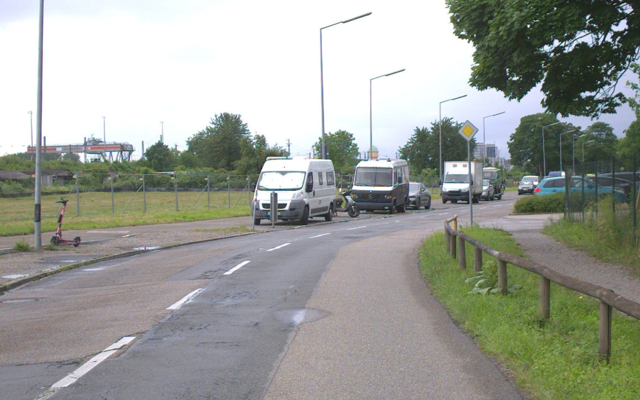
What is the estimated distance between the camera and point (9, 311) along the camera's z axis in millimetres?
17879

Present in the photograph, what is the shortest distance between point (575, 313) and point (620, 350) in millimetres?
2611

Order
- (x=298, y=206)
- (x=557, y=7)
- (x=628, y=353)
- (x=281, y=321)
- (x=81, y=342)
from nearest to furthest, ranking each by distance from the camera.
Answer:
(x=628, y=353) < (x=81, y=342) < (x=281, y=321) < (x=557, y=7) < (x=298, y=206)

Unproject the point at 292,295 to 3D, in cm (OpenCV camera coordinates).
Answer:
(-36, 124, 1726)

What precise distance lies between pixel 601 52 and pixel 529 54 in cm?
132

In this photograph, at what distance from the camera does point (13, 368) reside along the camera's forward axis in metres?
11.0

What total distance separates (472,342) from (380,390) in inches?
126

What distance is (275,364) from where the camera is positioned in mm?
10672

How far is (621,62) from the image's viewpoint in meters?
25.6

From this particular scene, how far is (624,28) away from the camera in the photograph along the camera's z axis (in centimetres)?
2747

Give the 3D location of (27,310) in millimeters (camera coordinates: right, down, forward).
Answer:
(-3891, 1468, 17622)

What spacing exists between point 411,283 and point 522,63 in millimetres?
6992

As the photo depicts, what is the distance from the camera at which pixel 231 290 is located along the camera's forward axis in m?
18.3

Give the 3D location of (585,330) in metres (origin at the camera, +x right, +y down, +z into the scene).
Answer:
(2.41, 1.18, 11.98)

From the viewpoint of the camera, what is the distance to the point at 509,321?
42.2 ft

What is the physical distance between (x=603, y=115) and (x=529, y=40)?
2.96 m

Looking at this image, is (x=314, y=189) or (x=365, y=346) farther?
(x=314, y=189)

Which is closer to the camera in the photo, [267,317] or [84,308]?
[267,317]

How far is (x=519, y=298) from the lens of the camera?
1456 cm

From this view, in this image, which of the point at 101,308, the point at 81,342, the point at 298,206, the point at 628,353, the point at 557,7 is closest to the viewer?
the point at 628,353

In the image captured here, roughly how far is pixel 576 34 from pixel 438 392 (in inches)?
569

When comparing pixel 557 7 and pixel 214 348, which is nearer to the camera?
pixel 214 348

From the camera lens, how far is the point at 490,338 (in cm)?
1214
